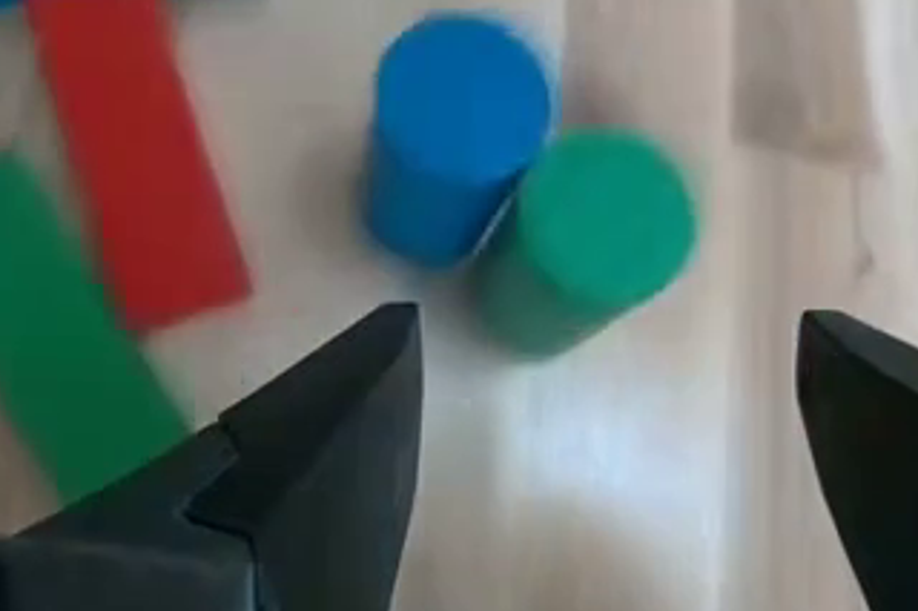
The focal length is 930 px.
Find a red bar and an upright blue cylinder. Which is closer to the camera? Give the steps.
Red bar: at (136, 139), depth ≈ 18.4 cm
Upright blue cylinder: at (454, 139), depth ≈ 14.8 cm
Depths: 14.8 < 18.4
Closer: upright blue cylinder
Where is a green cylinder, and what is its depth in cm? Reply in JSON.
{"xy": [589, 242], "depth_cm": 14.5}
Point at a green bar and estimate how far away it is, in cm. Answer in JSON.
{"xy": [38, 331], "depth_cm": 17.0}
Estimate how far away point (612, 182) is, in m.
0.15
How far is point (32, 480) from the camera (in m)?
0.17
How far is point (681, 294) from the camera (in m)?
0.21
